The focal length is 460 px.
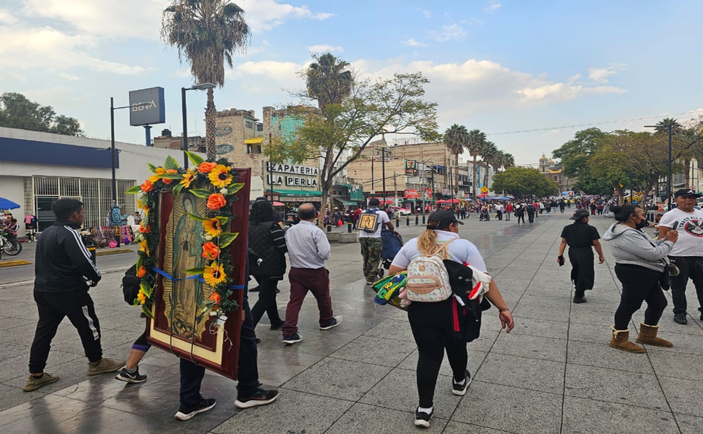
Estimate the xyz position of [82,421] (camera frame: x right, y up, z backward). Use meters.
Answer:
(-1.96, -1.49, -3.36)

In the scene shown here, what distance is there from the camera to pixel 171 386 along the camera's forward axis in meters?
4.00

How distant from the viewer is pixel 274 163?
22.8 meters

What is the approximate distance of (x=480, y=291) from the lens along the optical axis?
312 cm

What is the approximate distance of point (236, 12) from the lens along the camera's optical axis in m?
25.7

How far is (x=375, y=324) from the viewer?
5926 millimetres

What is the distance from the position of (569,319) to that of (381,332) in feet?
8.36

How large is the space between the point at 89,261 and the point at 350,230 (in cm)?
1663

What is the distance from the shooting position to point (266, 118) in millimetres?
44312

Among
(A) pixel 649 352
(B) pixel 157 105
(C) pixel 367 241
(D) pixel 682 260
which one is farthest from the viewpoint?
(B) pixel 157 105

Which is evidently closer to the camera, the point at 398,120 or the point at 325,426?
the point at 325,426

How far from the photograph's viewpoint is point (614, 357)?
4.53 metres

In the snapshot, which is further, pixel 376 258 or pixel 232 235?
pixel 376 258

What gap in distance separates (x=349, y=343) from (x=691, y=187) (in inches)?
2238

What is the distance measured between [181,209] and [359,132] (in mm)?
17388

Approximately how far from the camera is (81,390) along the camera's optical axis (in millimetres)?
3941

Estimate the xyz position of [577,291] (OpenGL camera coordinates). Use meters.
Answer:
(3.46, -1.13, -7.05)

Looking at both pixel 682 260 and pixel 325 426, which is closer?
pixel 325 426

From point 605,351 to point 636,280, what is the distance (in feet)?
2.60

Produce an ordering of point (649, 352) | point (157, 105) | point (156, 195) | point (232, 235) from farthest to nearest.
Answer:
point (157, 105)
point (649, 352)
point (156, 195)
point (232, 235)

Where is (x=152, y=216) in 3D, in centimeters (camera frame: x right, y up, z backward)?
(-157, 0, -364)

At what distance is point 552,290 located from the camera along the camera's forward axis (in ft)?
26.2

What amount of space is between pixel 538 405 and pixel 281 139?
20.3 meters
